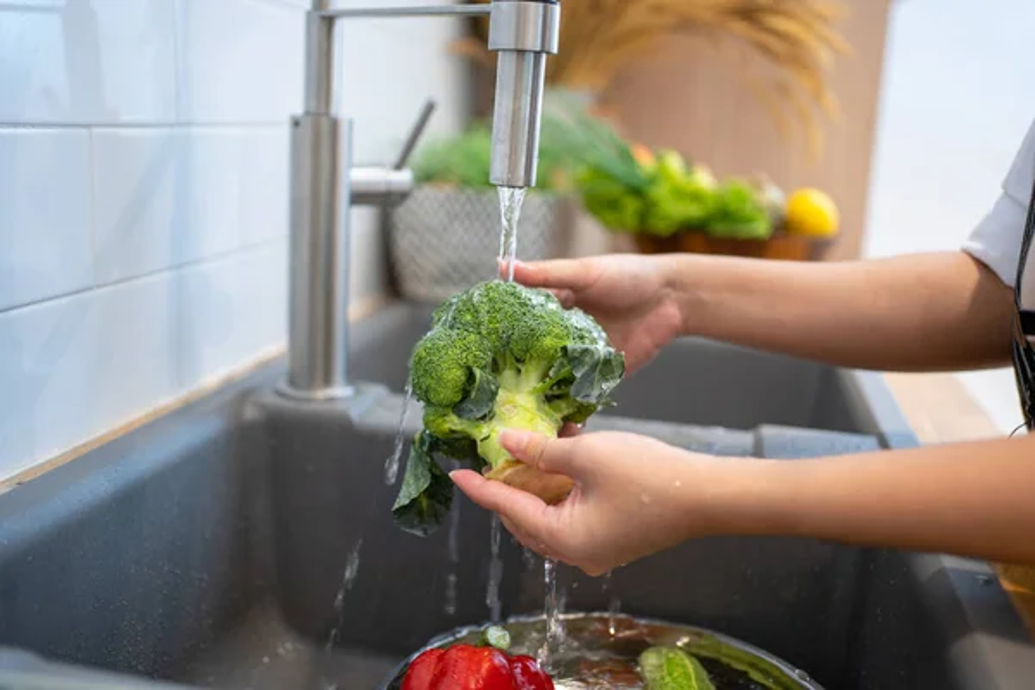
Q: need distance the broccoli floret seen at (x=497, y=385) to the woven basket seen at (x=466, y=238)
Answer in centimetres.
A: 57.9
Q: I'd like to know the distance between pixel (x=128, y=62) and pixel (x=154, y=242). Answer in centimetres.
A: 13.1
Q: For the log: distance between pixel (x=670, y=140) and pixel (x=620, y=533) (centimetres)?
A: 126.3
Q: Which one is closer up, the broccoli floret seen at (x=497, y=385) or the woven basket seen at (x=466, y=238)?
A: broccoli floret
